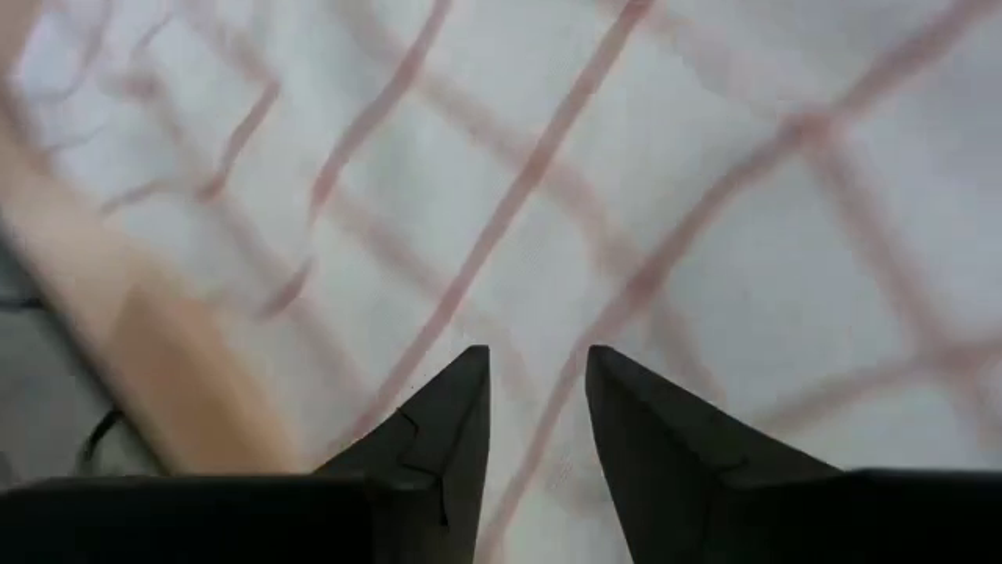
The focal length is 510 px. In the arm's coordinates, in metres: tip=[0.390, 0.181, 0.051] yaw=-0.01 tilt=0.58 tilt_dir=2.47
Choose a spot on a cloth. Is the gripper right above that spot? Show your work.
Cloth: at (677, 180)
Spot straight below the gripper: (613, 342)
Offset right in the picture ≈ 0.019 m
Offset up in the picture ≈ 0.048 m
Picture right, in the arm's axes = (cos(yaw), sin(yaw)) = (cos(-0.01), sin(-0.01)) = (1.000, -0.010)
Picture up, in the arm's axes = (-sin(yaw), cos(yaw)) = (0.010, 1.000)
Move = offset right × picture right + offset up × picture up = 0.019 × (1.000, -0.010) + 0.048 × (0.010, 1.000) = (0.019, 0.048) m
Goal = tip + move = (0.390, 0.181) + (0.019, 0.048) = (0.409, 0.229) m
Distance to move = √(0.019² + 0.048²) = 0.052 m
Lined up (within 0.02 m)? 0.052 ≥ 0.02, so no
